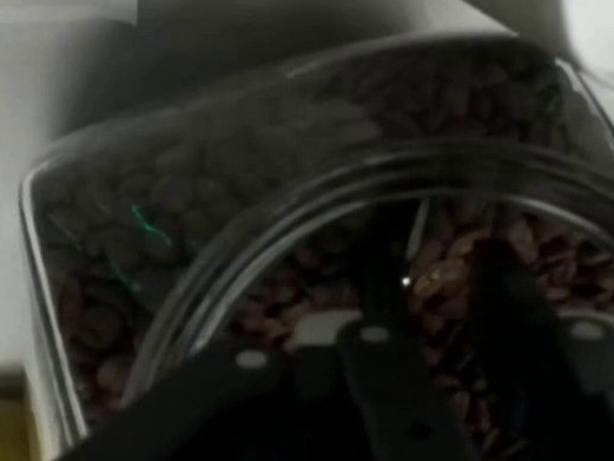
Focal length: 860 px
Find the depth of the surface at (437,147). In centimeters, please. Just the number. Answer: 15.7
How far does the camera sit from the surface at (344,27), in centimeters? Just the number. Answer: 26.2
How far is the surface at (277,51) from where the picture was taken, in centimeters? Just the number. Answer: 25.9
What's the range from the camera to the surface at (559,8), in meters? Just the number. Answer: 0.144
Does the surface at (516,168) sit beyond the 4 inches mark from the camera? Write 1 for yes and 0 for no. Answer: 1
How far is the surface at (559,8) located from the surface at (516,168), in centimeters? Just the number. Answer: 3.1
